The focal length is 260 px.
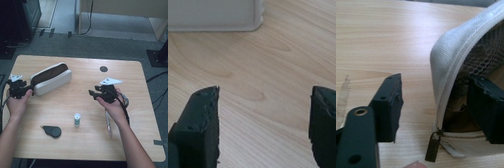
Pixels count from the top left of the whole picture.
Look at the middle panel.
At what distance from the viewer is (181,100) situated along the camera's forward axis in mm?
232

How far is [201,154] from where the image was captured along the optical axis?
74mm

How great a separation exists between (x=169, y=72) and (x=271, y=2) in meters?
0.150

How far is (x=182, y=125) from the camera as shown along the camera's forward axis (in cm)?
7.6

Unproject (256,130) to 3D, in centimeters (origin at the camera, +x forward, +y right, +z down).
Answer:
(20.9, 0.4, 3.8)

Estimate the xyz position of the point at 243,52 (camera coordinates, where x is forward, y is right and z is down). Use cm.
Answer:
(26.6, -0.9, -3.2)

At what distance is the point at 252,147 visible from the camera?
0.654 feet

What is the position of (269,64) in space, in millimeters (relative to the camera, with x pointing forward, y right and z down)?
(254, 17, -18)

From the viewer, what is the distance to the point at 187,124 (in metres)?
0.076

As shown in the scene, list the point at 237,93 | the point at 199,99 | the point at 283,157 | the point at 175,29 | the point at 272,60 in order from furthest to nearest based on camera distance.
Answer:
the point at 175,29, the point at 272,60, the point at 237,93, the point at 283,157, the point at 199,99

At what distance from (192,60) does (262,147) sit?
12.0cm

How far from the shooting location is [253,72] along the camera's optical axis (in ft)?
0.817

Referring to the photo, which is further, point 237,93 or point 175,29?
point 175,29

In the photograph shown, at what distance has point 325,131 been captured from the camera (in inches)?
3.50

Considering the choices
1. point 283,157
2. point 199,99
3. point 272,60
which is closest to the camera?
point 199,99

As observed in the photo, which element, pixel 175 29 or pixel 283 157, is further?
pixel 175 29

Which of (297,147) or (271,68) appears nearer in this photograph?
(297,147)

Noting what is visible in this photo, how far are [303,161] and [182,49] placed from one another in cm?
16.9

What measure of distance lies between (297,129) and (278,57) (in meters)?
0.081

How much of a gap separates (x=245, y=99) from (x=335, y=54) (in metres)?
0.101

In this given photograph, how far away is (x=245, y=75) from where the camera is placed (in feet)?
0.809

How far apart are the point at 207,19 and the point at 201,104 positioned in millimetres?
207

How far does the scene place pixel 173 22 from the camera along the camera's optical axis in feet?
0.936
